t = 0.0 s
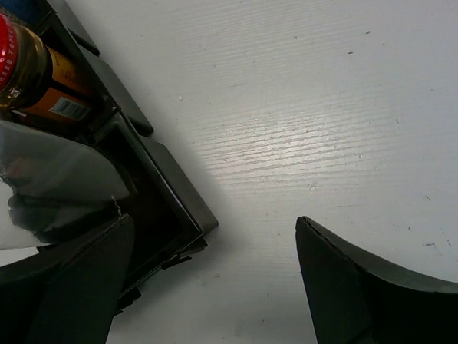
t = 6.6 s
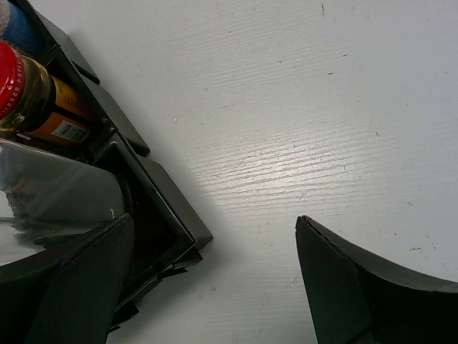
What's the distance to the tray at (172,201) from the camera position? 24.9 centimeters.
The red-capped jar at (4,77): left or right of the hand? Left.
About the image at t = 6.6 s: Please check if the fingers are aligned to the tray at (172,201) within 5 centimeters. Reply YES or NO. NO.
